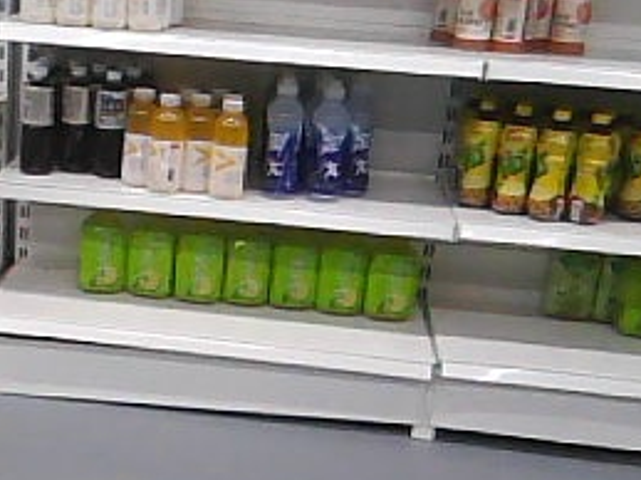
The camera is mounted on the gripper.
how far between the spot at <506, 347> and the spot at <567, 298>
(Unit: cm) 25.6 cm
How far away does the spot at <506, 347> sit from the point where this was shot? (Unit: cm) 248.1 cm
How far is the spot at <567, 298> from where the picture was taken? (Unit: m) 2.668 m
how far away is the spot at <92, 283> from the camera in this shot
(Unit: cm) 250.9 cm
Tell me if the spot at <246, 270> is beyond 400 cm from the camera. No
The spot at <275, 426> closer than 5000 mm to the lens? Yes
